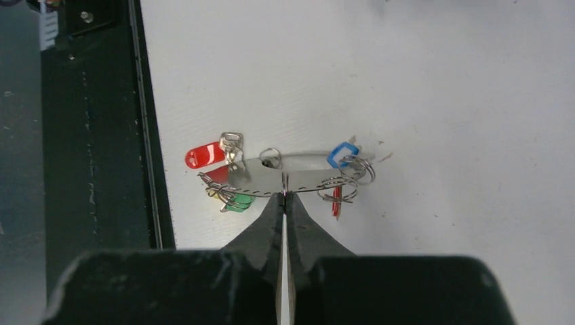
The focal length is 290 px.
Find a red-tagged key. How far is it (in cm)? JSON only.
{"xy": [206, 155], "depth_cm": 31.9}
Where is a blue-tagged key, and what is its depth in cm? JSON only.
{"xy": [346, 149], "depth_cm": 29.0}
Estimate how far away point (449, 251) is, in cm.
26.4
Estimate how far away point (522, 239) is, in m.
0.26
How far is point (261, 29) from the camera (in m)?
0.34
